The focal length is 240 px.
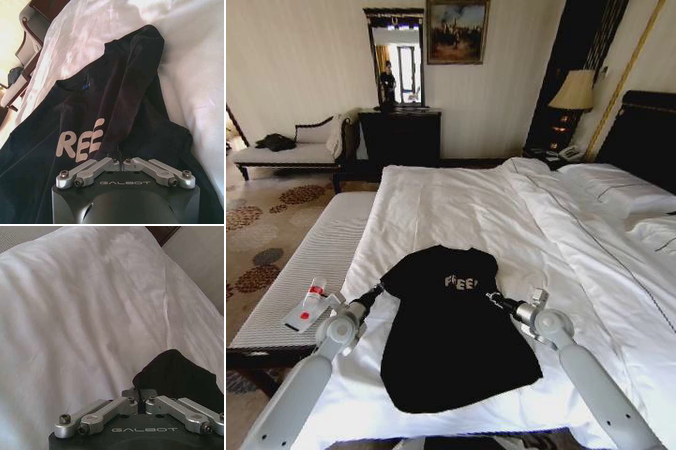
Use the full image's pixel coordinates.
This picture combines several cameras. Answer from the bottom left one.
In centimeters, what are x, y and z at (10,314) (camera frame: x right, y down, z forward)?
(-10.0, -2.3, 24.2)

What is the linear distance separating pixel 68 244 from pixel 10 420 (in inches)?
15.15

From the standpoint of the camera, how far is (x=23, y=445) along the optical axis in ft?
0.55

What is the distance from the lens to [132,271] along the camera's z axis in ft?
2.19

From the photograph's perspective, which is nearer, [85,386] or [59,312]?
[85,386]

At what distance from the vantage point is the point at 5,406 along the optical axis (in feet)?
0.58

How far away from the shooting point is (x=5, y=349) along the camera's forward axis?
210mm

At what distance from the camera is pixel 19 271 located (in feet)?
1.03

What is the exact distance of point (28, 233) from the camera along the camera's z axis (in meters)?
0.77

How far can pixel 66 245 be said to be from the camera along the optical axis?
1.526 feet

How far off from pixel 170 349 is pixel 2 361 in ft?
0.97

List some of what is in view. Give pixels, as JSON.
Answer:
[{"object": "black cloth", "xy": [179, 372]}]

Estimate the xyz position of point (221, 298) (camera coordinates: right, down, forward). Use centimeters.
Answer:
(161.5, -57.8, 347.2)

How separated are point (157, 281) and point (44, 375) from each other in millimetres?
602

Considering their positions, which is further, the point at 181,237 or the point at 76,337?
the point at 181,237

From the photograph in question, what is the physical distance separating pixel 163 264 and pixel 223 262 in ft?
8.75

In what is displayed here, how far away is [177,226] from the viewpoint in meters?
2.64

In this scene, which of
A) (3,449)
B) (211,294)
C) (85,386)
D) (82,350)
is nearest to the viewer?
(3,449)
